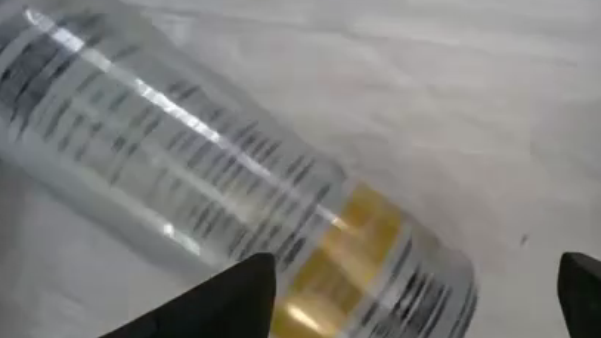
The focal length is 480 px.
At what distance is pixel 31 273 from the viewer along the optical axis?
0.642ft

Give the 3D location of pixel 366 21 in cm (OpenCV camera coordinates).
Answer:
(2.5, -5.5, 17.9)

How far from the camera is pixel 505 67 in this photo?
0.571 ft

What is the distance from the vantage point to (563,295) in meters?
0.096

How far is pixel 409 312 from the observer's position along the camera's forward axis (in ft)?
0.438

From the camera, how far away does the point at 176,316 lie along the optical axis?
75 millimetres

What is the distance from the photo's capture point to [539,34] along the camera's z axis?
17.1 centimetres

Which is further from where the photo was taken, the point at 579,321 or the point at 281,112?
the point at 281,112

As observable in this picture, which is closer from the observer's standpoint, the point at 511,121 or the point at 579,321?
the point at 579,321

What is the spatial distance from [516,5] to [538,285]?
0.353 feet

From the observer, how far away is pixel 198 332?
0.072m

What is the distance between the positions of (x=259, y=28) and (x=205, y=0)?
0.85 inches

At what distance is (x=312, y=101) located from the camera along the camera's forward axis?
0.182 metres

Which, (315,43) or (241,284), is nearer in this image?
(241,284)

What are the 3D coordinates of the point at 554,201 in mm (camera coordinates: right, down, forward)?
(98, 12, 173)

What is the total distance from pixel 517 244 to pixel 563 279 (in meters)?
0.083

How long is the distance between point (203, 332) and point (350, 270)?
0.071 metres

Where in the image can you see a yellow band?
(343, 264)
